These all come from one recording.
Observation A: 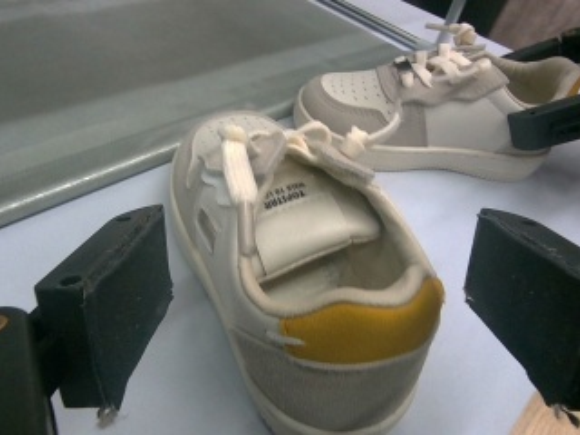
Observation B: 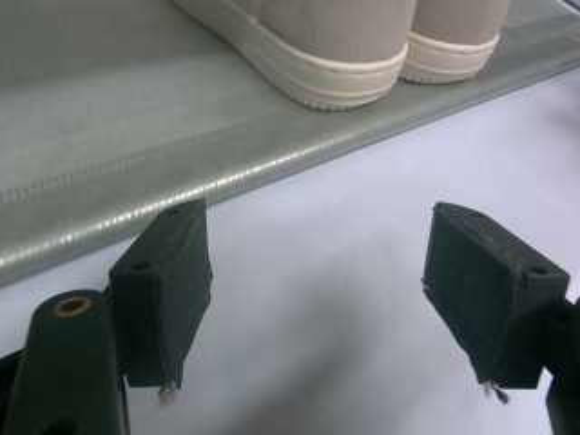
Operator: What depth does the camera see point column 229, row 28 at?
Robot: Approximately 175 mm
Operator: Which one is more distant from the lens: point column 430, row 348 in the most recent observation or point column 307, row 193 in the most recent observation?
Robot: Point column 307, row 193 in the most recent observation
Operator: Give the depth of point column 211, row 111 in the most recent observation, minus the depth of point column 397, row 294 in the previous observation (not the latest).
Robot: 61 mm
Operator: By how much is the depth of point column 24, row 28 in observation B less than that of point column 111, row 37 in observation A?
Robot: 148 mm
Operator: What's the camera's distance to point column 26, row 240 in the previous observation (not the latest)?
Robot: Approximately 174 mm
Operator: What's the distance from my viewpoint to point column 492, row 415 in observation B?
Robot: Approximately 113 mm
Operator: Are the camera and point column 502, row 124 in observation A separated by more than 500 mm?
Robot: No
